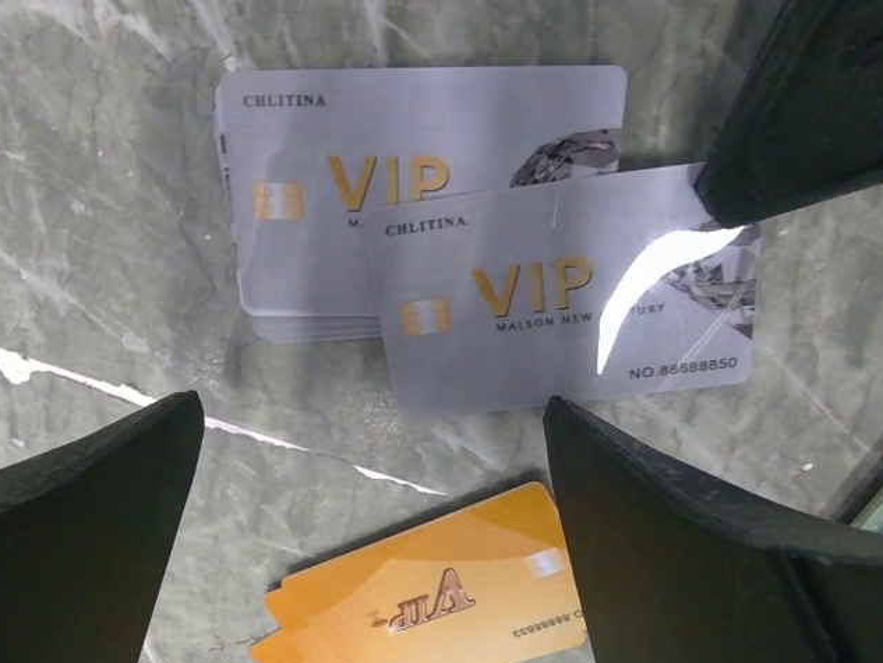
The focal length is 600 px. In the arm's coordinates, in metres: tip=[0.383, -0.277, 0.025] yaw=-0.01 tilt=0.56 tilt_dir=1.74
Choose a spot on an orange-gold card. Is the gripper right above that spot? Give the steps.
Orange-gold card: pixel (452, 596)
Spot straight below the gripper: (377, 392)
Gap right in the image ≈ 0.023 m
Gap up in the image ≈ -0.065 m
Image right, in the arm's axes = (cos(yaw), sin(yaw)) = (cos(-0.01), sin(-0.01)) = (1.000, -0.010)
Image up, in the arm's axes = (-sin(yaw), cos(yaw)) = (0.010, 1.000)
Move = gap right × image right + gap up × image up = 0.023 × (1.000, -0.010) + (-0.065) × (0.010, 1.000) = (0.022, -0.065) m
New position = tip + move = (0.383, -0.277) + (0.022, -0.065) = (0.405, -0.342) m
Distance to move = √(0.022² + (-0.065)²) = 0.069 m
Lined up (within 0.02 m)? 0.069 ≥ 0.02, so no
